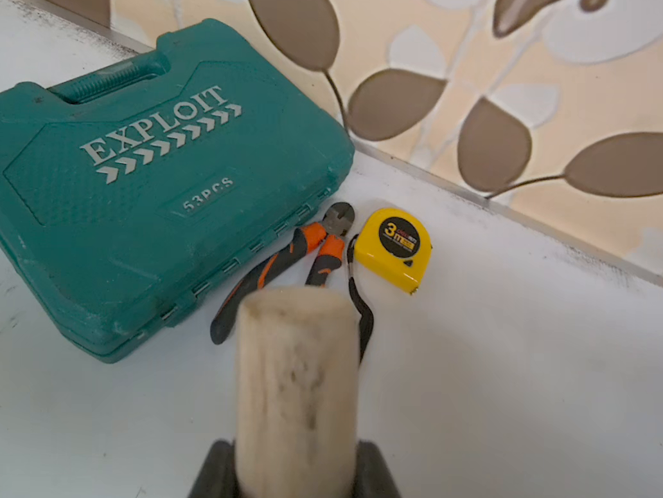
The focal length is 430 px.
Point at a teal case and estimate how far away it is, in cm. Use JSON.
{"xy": [132, 175], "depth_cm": 28.2}
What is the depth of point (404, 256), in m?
0.33
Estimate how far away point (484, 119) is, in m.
0.39
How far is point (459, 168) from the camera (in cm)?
43.9
